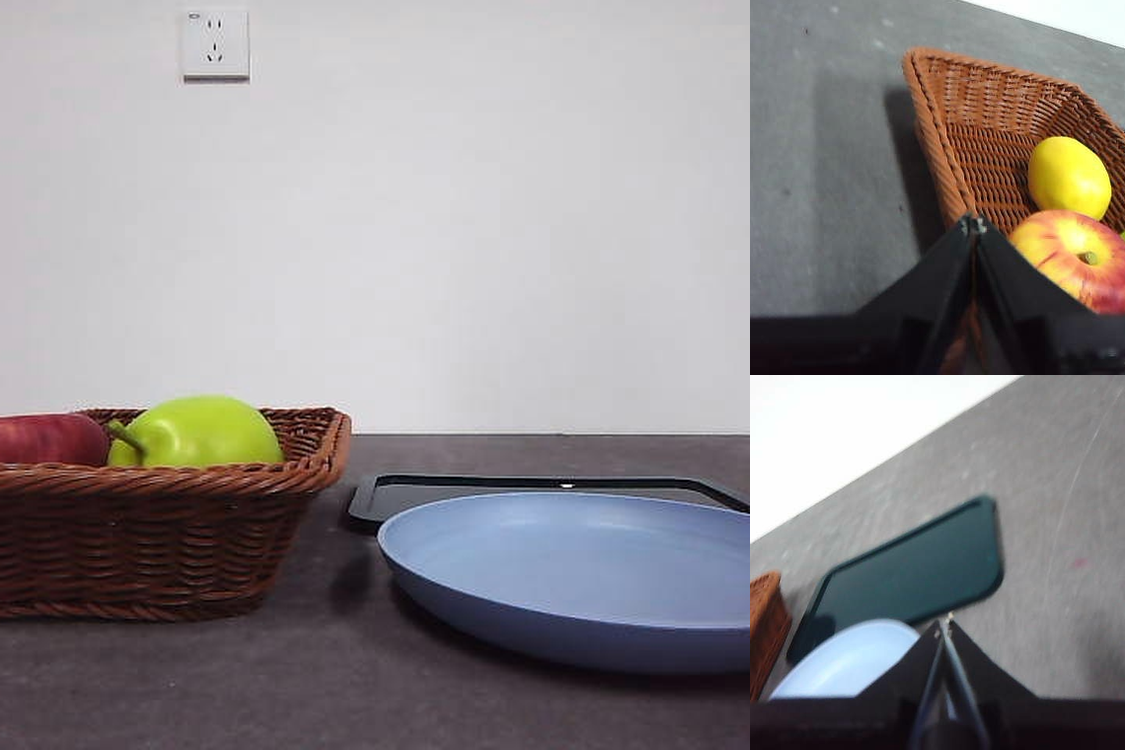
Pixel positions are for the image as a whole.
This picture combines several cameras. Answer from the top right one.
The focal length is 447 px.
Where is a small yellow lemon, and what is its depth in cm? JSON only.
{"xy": [1069, 177], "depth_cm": 31.4}
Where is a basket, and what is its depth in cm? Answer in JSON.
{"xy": [977, 123], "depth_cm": 42.2}
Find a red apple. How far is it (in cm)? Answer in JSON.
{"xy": [1080, 259], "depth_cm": 22.2}
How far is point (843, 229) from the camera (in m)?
0.274
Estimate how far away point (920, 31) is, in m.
0.589
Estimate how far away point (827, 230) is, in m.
0.269
